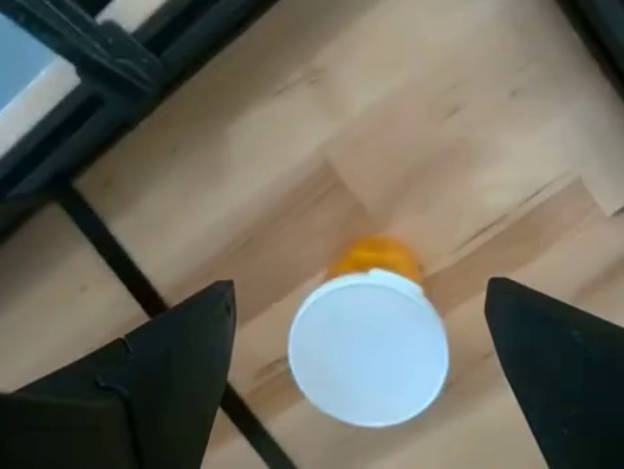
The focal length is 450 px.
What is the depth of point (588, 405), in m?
0.072
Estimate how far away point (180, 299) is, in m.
0.207
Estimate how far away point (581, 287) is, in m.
0.183
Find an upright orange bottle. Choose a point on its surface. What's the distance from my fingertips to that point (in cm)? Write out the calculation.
Where the fingertips would meet: at (366, 297), depth ≈ 10.9 cm
Upright orange bottle: at (370, 344), depth ≈ 12.6 cm
Forward = object depth − fingertip depth = 12.6 − 10.9 = 1.7 cm
Right of the fingertips ≈ 0.3 cm
Down from the fingertips ≈ 1.6 cm
Straight-line distance = √(forward² + right² + down²) = √(1.7² + 0.3² + 1.6²) = 2.4 cm
